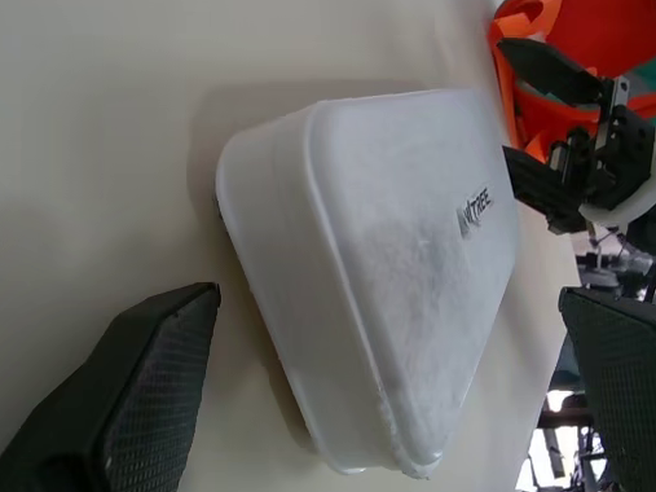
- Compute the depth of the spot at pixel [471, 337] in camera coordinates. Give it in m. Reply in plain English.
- Looks like 0.14 metres.
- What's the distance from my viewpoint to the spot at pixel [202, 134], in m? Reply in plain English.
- 0.11 metres, roughly.
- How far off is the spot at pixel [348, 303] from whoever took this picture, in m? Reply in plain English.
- About 0.10 metres from the camera.
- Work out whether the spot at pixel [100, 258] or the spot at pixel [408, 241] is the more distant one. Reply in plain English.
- The spot at pixel [408, 241] is more distant.
